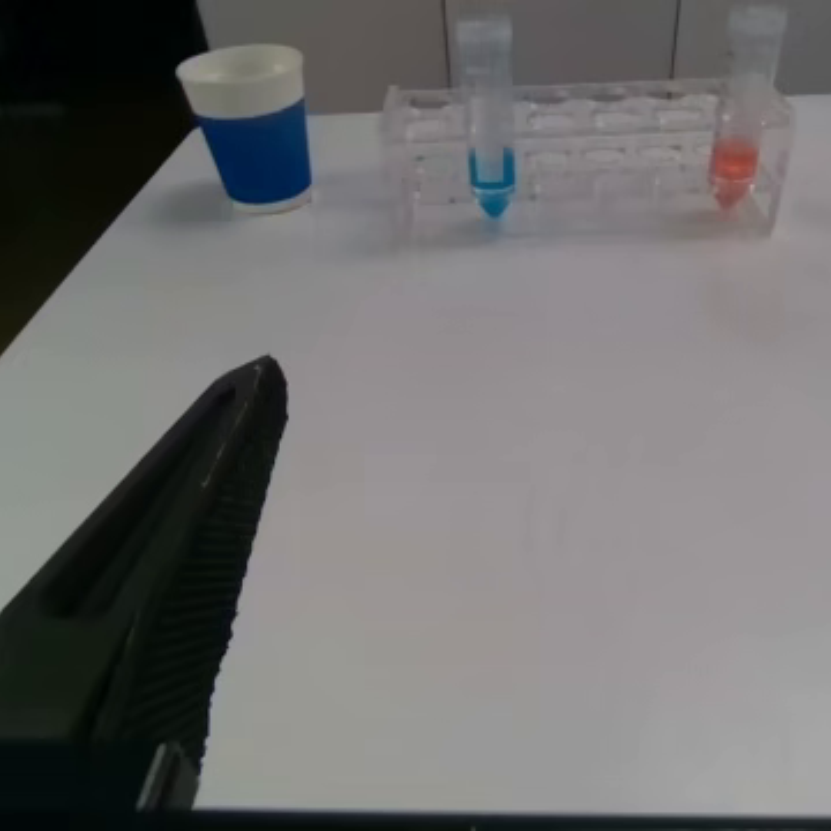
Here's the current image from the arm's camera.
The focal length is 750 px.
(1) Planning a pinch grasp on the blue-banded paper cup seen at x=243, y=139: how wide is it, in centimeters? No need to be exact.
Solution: 6 cm.
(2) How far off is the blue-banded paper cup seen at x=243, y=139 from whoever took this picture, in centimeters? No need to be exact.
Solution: 47 cm.
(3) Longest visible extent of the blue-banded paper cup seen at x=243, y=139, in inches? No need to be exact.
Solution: 4 in.
